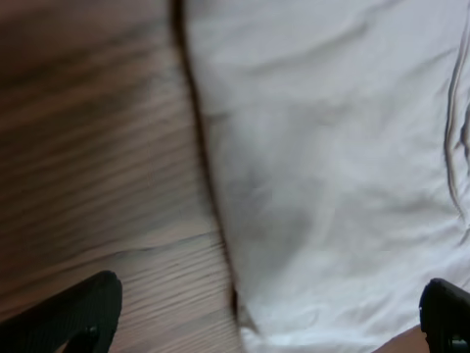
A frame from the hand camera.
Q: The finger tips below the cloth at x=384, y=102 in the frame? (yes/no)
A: Yes
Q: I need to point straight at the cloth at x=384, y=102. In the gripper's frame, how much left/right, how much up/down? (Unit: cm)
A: Right 5.9 cm and up 3.4 cm
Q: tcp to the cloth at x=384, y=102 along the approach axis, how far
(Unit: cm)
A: 9.7 cm
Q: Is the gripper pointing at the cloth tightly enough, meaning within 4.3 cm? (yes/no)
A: No
